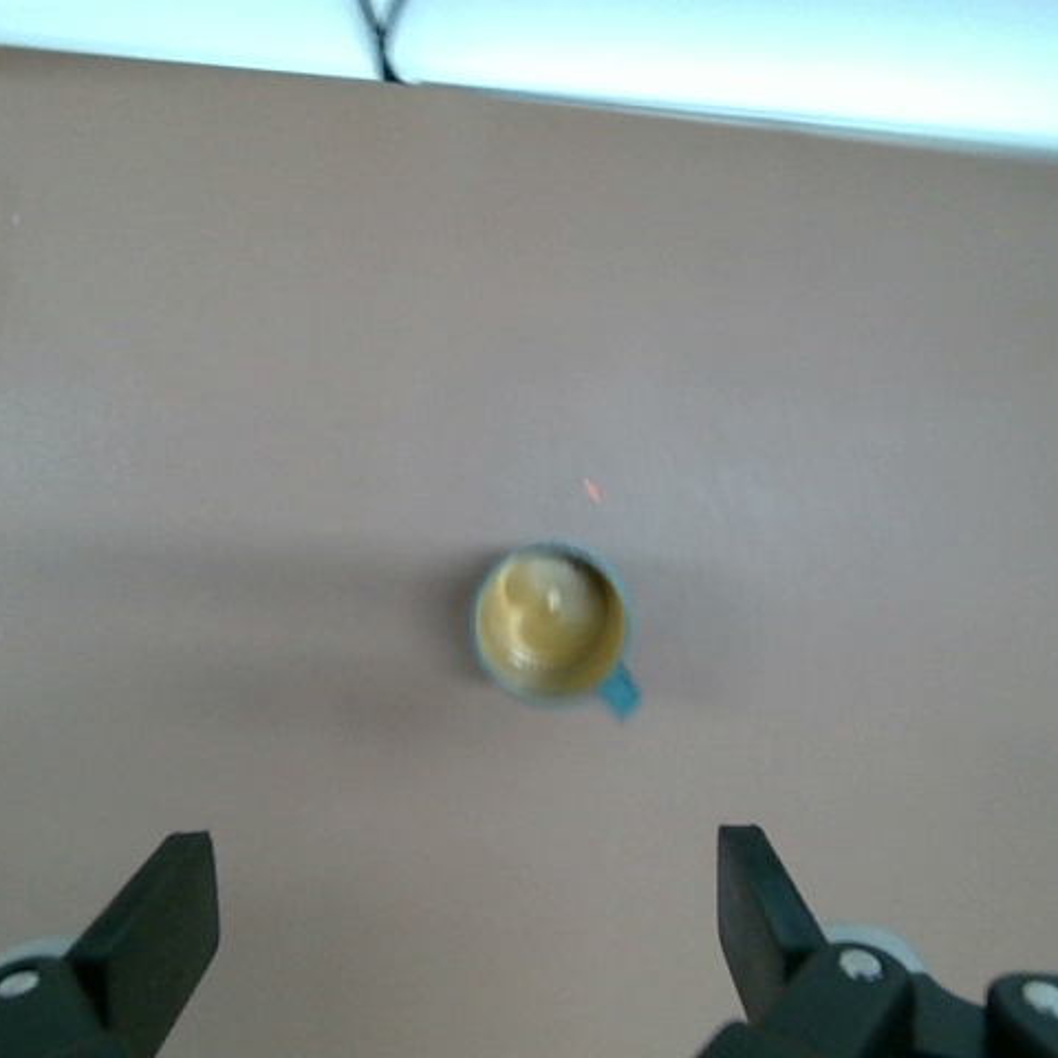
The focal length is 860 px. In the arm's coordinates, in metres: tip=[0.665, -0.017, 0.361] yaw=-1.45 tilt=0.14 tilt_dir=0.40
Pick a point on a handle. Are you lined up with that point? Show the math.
Handle: at (622, 695)
Going straight down, the gripper lands at: (523, 641)
Error right in the image ≈ 0.059 m
Error up in the image ≈ -0.033 m
Image right, in the arm's axes = (cos(yaw), sin(yaw)) = (cos(-1.45), sin(-1.45)) = (0.121, -0.993)
Image up, in the arm's axes = (-sin(yaw), cos(yaw)) = (0.993, 0.121)
Move = error right × image right + error up × image up = 0.059 × (0.121, -0.993) + (-0.033) × (0.993, 0.121) = (-0.026, -0.063) m
New position = tip + move = (0.665, -0.017) + (-0.026, -0.063) = (0.639, -0.080) m
Length of the move = √((-0.026)² + (-0.063)²) = 0.068 m
Lined up (within 0.02 m)? 0.068 ≥ 0.02, so no
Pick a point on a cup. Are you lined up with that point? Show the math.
Cup: at (549, 627)
Going straight down, the gripper lands at: (523, 641)
Error right in the image ≈ 0.016 m
Error up in the image ≈ 0.008 m
Image right, in the arm's axes = (cos(yaw), sin(yaw)) = (cos(-1.45), sin(-1.45)) = (0.121, -0.993)
Image up, in the arm's axes = (-sin(yaw), cos(yaw)) = (0.993, 0.121)
Move = error right × image right + error up × image up = 0.016 × (0.121, -0.993) + 0.008 × (0.993, 0.121) = (0.010, -0.015) m
New position = tip + move = (0.665, -0.017) + (0.010, -0.015) = (0.675, -0.032) m
Length of the move = √(0.010² + (-0.015)²) = 0.018 m
Lined up (within 0.02 m)? 0.018 < 0.02, so yes
